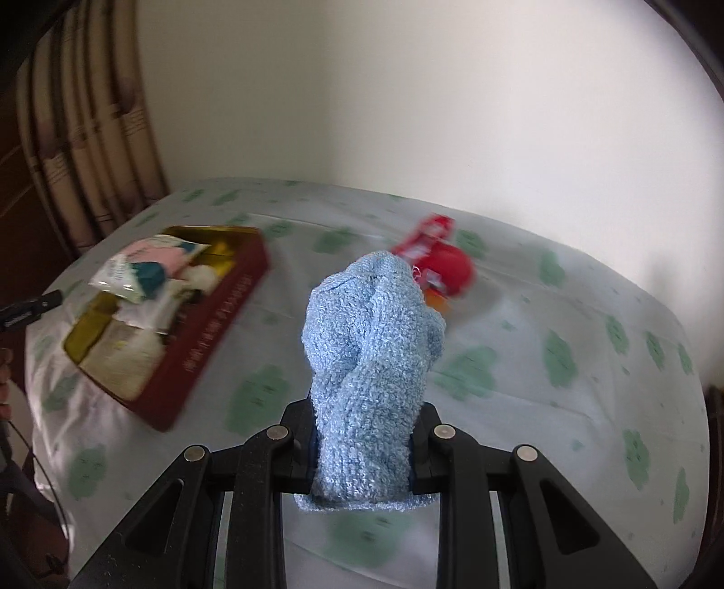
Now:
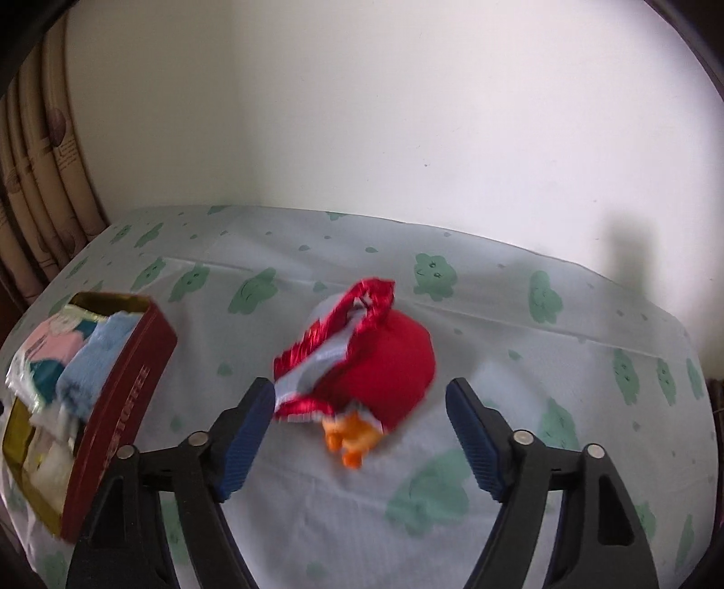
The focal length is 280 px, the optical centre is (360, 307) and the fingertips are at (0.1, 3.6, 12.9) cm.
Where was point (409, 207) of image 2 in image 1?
[454, 196]
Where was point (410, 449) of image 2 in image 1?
[452, 342]
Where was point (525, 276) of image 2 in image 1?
[538, 253]
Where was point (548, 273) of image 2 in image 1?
[556, 254]
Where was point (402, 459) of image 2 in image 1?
[447, 347]
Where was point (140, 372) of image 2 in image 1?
[242, 279]
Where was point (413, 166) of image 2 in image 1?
[459, 164]
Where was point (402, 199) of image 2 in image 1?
[450, 189]
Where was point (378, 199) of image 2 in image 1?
[431, 188]
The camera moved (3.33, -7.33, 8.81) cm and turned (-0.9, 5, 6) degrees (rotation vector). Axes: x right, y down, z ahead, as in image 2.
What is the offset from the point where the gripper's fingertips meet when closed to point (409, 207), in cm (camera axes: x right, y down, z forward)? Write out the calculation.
Same point in image 1: (454, 196)
Lens distortion: too large to triangulate
Depth by eye ≈ 31.8 cm
Right of the camera ≈ 5.9 cm
Down from the camera ≈ -11.9 cm
From the fingertips = (right, down, depth) − fingertips = (5.9, -11.9, 31.8) − (0.1, 3.6, 12.9) = (5.8, -15.5, 18.9) cm
Would the fingertips close on that exact spot? no
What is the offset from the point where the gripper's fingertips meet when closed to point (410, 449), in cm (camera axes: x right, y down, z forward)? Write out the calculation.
Same point in image 1: (452, 342)
Lens distortion: too large to triangulate
Depth by eye ≈ 16.5 cm
Right of the camera ≈ 3.3 cm
Down from the camera ≈ 9.3 cm
From the fingertips = (right, down, depth) − fingertips = (3.3, 9.3, 16.5) − (0.1, 3.6, 12.9) = (3.2, 5.7, 3.6) cm
Would the fingertips close on that exact spot? no
